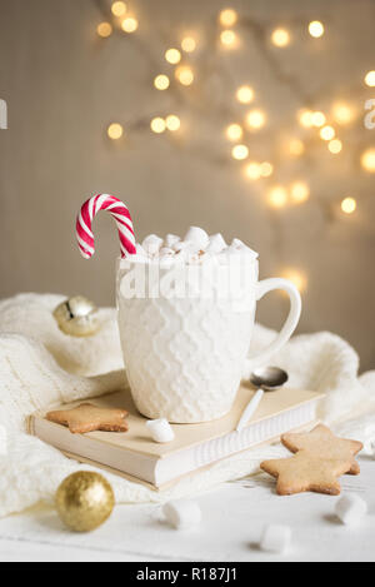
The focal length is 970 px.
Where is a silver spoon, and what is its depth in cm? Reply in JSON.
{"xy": [264, 386], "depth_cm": 68.1}
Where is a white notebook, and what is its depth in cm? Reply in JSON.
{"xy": [186, 437], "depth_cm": 58.9}
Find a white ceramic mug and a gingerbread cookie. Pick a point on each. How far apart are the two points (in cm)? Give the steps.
White ceramic mug: at (193, 338), depth ≈ 60.1 cm
Gingerbread cookie: at (306, 473), depth ≈ 57.7 cm
Offset in the image plane ≈ 10.4 cm
Depth offset = 60.1 - 57.7 = 2.4 cm
Total distance = sqrt(offset in the image plane^2 + depth offset^2) = sqrt(10.4^2 + 2.4^2) = 10.7 cm
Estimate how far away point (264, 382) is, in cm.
68.6
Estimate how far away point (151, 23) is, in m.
0.91
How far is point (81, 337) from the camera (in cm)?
79.9
